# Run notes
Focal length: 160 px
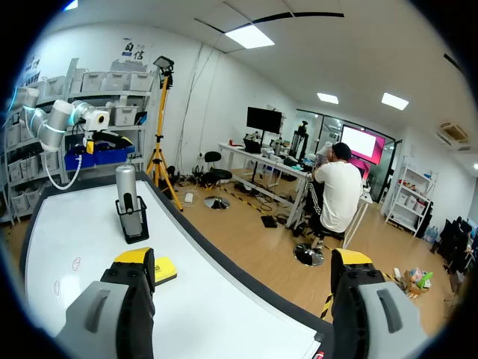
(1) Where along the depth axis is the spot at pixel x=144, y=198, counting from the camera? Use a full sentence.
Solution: The spot at pixel x=144, y=198 lies at roughly 0.54 m from the camera.
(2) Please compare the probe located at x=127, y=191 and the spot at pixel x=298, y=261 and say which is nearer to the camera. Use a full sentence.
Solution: Of the spot at pixel x=298, y=261 and the probe located at x=127, y=191, the one nearer the lens is the probe located at x=127, y=191.
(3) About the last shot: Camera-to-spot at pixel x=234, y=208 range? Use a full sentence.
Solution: The spot at pixel x=234, y=208 appears at a camera distance of 2.18 m.
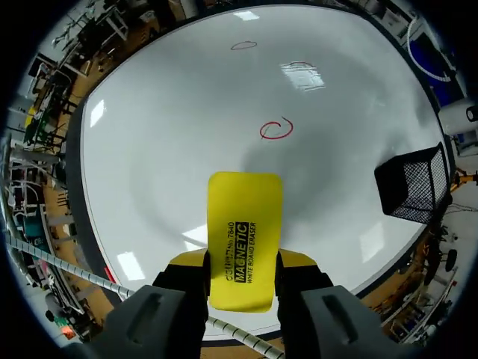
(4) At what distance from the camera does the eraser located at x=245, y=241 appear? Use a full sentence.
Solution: The distance between the lens and the eraser located at x=245, y=241 is 0.09 m.
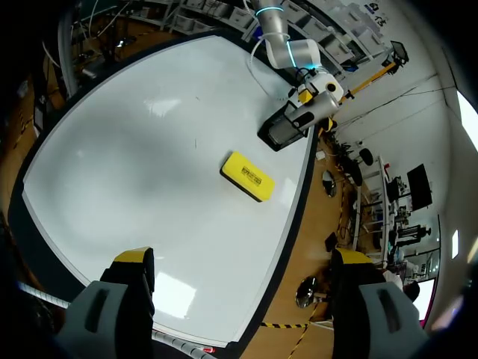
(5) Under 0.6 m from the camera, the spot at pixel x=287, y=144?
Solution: Yes
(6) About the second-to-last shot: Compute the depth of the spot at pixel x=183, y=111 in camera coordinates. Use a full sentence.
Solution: The camera's distance to the spot at pixel x=183, y=111 comes out to 0.18 m.
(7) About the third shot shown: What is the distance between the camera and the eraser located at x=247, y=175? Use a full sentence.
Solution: Relative to the camera, the eraser located at x=247, y=175 sits at a depth of 0.30 m.
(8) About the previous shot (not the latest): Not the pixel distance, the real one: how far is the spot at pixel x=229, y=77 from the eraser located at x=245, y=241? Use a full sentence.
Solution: The distance of the spot at pixel x=229, y=77 from the eraser located at x=245, y=241 is about 0.20 m.
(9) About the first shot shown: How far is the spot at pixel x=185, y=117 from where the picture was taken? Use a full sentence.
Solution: The camera's distance to the spot at pixel x=185, y=117 comes out to 2.49 m.
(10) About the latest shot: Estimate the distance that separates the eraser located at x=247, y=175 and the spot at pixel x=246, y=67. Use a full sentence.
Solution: The 3D distance between the eraser located at x=247, y=175 and the spot at pixel x=246, y=67 comes to 0.44 m.
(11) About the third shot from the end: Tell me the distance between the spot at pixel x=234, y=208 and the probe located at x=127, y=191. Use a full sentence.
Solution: The vector from the spot at pixel x=234, y=208 to the probe located at x=127, y=191 has a length of 1.93 m.
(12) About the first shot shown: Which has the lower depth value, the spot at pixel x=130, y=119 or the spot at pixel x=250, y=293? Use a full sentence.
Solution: From the camera's viewpoint, the closer of the spot at pixel x=130, y=119 and the spot at pixel x=250, y=293 is the spot at pixel x=250, y=293.
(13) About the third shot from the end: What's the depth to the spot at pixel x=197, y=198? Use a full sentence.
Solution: The z-distance from the camera to the spot at pixel x=197, y=198 is 2.23 m.
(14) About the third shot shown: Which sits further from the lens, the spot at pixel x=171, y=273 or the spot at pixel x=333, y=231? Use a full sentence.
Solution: In terms of distance to the camera, between the spot at pixel x=333, y=231 and the spot at pixel x=171, y=273 the larger belongs to the spot at pixel x=333, y=231.
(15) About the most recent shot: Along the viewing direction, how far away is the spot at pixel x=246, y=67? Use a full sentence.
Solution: The spot at pixel x=246, y=67 appears at a camera distance of 0.47 m.
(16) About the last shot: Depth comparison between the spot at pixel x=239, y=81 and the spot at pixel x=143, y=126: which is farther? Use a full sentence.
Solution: Of the spot at pixel x=239, y=81 and the spot at pixel x=143, y=126, the camera is farther from the spot at pixel x=239, y=81.
